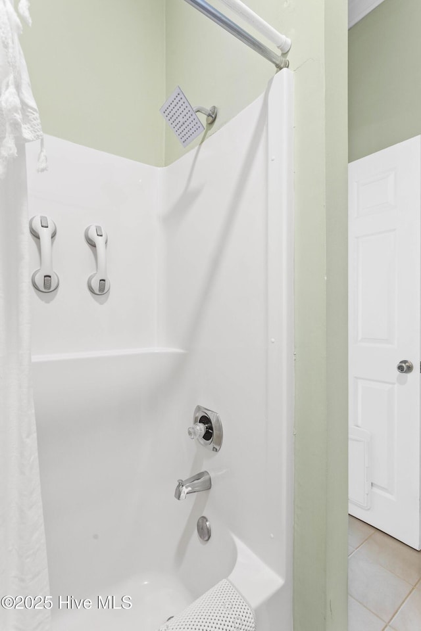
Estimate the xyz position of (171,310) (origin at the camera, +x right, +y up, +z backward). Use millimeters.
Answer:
(-155, 20, -1332)

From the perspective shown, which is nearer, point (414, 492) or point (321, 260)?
point (321, 260)

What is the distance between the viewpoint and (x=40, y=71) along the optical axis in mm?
1129

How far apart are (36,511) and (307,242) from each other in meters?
0.79

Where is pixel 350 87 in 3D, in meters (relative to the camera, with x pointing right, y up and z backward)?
(0.86, 1.41, -2.07)

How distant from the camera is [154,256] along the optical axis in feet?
4.59

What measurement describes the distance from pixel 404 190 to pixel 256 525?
167cm

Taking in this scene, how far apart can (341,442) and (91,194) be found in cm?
114

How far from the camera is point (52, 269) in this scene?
112 cm

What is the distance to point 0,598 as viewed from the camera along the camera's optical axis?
601 mm

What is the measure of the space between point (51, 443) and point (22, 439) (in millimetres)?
551

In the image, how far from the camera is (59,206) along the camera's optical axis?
1.16 meters

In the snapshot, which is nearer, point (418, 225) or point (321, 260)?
point (321, 260)

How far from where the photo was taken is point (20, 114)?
544mm

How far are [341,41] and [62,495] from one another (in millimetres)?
1527

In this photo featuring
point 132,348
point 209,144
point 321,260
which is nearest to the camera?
point 321,260

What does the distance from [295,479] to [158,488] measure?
2.19ft

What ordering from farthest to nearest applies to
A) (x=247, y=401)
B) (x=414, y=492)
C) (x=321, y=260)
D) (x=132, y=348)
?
(x=414, y=492) > (x=132, y=348) > (x=247, y=401) > (x=321, y=260)

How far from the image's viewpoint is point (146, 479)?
1285 millimetres

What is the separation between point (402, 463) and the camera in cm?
168

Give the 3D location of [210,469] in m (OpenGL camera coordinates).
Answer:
(0.00, -0.50, -1.09)

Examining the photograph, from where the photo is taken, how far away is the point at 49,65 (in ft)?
3.76
